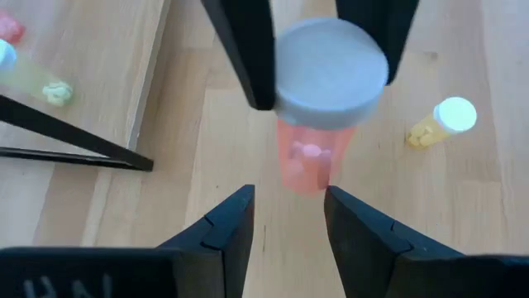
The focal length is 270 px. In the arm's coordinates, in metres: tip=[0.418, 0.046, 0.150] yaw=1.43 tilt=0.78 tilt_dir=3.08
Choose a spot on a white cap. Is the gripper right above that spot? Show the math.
White cap: at (331, 62)
Going straight down, the gripper lands at: (292, 238)
Offset right in the picture ≈ 0.010 m
Offset up in the picture ≈ 0.016 m
Picture right, in the arm's axes = (cos(yaw), sin(yaw)) = (cos(1.43), sin(1.43)) = (0.140, 0.990)
Picture up, in the arm's axes = (-sin(yaw), cos(yaw)) = (-0.990, 0.140)
Move = offset right × picture right + offset up × picture up = 0.010 × (0.140, 0.990) + 0.016 × (-0.990, 0.140) = (-0.014, 0.012) m
Goal = tip + move = (0.418, 0.046) + (-0.014, 0.012) = (0.404, 0.058) m
Length of the move = √((-0.014)² + 0.012²) = 0.018 m
Lined up (within 0.02 m)? 0.018 < 0.02, so yes
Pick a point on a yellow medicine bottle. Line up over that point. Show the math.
Yellow medicine bottle: at (450, 120)
Going straight down, the gripper lands at: (292, 238)
Offset right in the picture ≈ 0.121 m
Offset up in the picture ≈ 0.074 m
Picture right, in the arm's axes = (cos(yaw), sin(yaw)) = (cos(1.43), sin(1.43)) = (0.140, 0.990)
Picture up, in the arm's axes = (-sin(yaw), cos(yaw)) = (-0.990, 0.140)
Move = offset right × picture right + offset up × picture up = 0.121 × (0.140, 0.990) + 0.074 × (-0.990, 0.140) = (-0.056, 0.130) m
Goal = tip + move = (0.418, 0.046) + (-0.056, 0.130) = (0.362, 0.176) m
Length of the move = √((-0.056)² + 0.130²) = 0.142 m
Lined up already (within 0.02 m)? 0.142 ≥ 0.02, so no
